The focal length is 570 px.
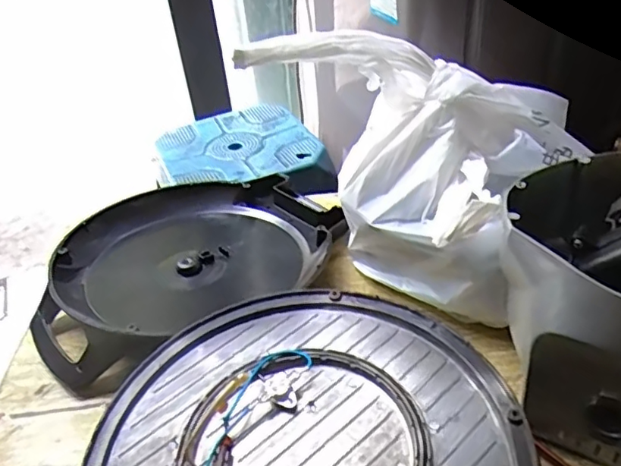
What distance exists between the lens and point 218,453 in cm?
39.6

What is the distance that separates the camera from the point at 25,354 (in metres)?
0.603

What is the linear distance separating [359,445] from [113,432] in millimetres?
182

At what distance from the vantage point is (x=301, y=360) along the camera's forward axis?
463 mm

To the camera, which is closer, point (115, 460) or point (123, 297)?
point (115, 460)

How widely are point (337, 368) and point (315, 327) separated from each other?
53 mm

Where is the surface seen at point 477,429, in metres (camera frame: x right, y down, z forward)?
(0.117, 0.138, 0.403)

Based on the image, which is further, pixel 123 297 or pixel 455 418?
pixel 123 297

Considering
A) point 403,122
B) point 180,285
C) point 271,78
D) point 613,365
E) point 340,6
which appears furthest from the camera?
point 271,78

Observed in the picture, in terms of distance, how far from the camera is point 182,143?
1.003 metres

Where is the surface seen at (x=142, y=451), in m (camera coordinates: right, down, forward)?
(-0.122, 0.160, 0.411)

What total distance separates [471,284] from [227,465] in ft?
0.894

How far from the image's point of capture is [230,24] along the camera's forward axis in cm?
138.9

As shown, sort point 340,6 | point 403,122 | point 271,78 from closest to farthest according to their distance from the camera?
point 403,122 < point 340,6 < point 271,78

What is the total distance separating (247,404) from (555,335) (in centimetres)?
22.9

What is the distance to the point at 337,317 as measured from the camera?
1.643 feet

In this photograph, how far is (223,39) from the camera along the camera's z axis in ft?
4.376

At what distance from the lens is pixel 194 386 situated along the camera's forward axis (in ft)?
1.491

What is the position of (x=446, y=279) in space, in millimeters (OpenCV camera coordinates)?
(130, 45, 548)

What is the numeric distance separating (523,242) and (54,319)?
503 mm

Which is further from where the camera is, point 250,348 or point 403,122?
point 403,122

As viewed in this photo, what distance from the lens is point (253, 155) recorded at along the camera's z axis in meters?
0.941

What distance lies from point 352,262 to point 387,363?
221 millimetres
